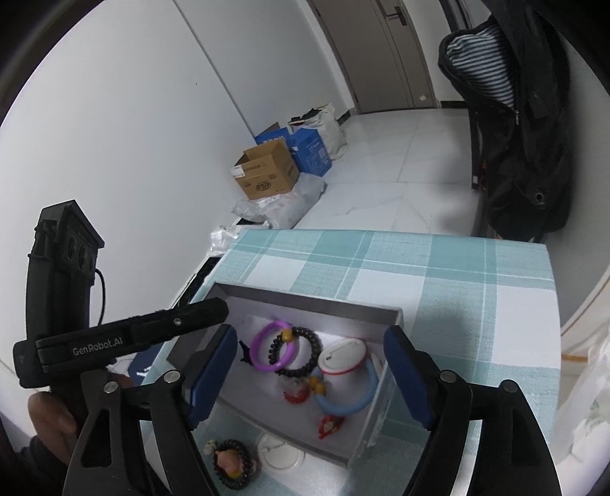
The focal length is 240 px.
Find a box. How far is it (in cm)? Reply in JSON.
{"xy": [265, 171], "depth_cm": 101.4}
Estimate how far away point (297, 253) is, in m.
0.303
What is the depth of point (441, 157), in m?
1.060
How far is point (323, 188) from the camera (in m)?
1.246
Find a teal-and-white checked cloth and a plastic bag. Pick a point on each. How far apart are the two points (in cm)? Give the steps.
Teal-and-white checked cloth: at (477, 302), depth ≈ 16.7 cm
Plastic bag: at (282, 210), depth ≈ 103.5 cm
Gap in the image plane ≈ 39.0 cm
Depth gap = 103.5 - 16.7 = 86.8 cm
Total distance = √(gap in the image plane² + depth gap²) = √(39.0² + 86.8²) = 95.2 cm
